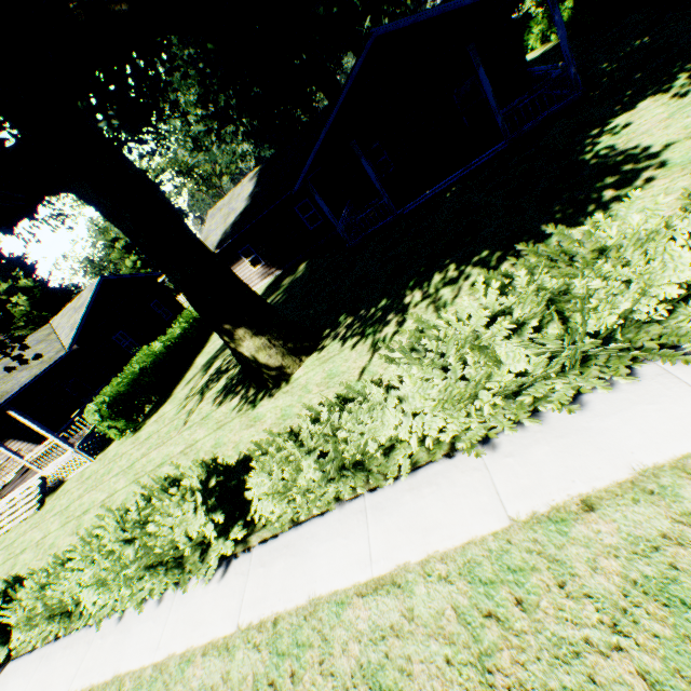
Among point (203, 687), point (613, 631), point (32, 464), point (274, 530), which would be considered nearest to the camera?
point (613, 631)

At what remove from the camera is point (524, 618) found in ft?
9.98

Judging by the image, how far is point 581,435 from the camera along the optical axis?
3.87 metres

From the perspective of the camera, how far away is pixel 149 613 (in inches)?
241

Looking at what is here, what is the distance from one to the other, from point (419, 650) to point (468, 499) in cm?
155

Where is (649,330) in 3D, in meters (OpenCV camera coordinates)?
(3.47, -0.17, 3.94)

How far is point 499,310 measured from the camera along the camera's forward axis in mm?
4367

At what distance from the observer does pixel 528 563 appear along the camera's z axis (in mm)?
3312

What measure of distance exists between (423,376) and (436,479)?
138 centimetres

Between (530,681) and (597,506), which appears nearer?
(530,681)

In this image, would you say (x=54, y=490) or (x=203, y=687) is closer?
(x=203, y=687)

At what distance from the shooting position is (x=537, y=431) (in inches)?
166

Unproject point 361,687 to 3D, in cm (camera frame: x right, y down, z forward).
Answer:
(15, 337, 340)

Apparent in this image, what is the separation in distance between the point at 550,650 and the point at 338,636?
2.20m

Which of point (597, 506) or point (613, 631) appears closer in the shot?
point (613, 631)

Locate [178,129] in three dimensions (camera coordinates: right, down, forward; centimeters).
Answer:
(-1514, -1965, 3136)

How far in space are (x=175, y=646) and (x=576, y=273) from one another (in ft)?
25.4

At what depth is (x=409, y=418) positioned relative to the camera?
4.83 m

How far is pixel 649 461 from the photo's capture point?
332cm

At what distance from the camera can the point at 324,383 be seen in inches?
335

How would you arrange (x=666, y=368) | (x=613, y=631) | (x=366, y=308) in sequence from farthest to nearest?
1. (x=366, y=308)
2. (x=666, y=368)
3. (x=613, y=631)

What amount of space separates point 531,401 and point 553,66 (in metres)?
15.3

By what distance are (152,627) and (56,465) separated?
51.0ft
